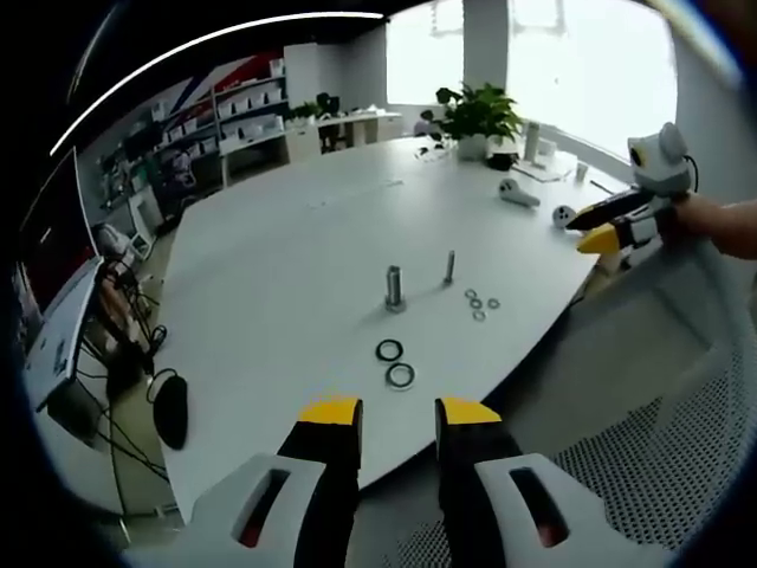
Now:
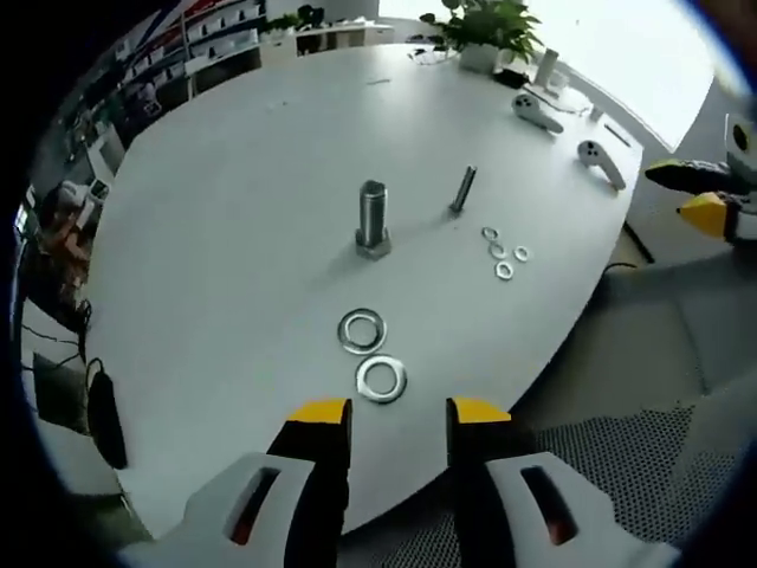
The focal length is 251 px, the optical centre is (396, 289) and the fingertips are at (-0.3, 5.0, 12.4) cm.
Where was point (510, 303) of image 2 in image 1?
[483, 336]
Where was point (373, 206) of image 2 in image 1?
[394, 280]
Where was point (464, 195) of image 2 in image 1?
[450, 271]
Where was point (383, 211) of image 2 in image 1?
[400, 284]
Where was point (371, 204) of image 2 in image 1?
[394, 279]
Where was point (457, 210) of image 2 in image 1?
[448, 280]
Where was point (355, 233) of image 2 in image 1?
[384, 297]
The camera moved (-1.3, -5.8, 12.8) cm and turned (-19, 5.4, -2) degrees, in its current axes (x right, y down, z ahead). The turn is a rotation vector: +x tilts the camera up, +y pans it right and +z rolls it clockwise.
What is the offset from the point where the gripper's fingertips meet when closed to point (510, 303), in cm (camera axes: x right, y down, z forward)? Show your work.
Same point in image 1: (483, 336)
Lens distortion: small
Without the rotation = (483, 336) rotated by (19, -5.4, 2) degrees = (456, 254)
Disparity in x = 456 - 510 = -54 px
Pixels from centre = 456 - 396 = 60 px
Depth = (focal length * move right - pixels from centre * move ahead) / disparity = (251 * (-1.3) - 60 * 12.8) / (-54) = (-326.3 - 768) / (-54) = -1094.3 / (-54) = 20.3 cm
Right of the camera ≈ 9.9 cm
Down from the camera ≈ 1.2 cm
Offset = (right, down, depth) - fingertips = (9.9, 1.2, 20.3) - (-0.3, 5.0, 12.4) = (10.2, -3.8, 7.9) cm
Would the fingertips close on that exact spot? no
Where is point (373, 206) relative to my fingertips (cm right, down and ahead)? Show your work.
Same point in image 1: (394, 280)
Lens distortion: too large to triangulate
Depth by eye ≈ 16.6 cm
Right of the camera ≈ -1.6 cm
Down from the camera ≈ -5.7 cm
Offset = (right, down, depth) - fingertips = (-1.6, -5.7, 16.6) - (-0.3, 5.0, 12.4) = (-1.3, -10.7, 4.2) cm
Would the fingertips close on that exact spot? no
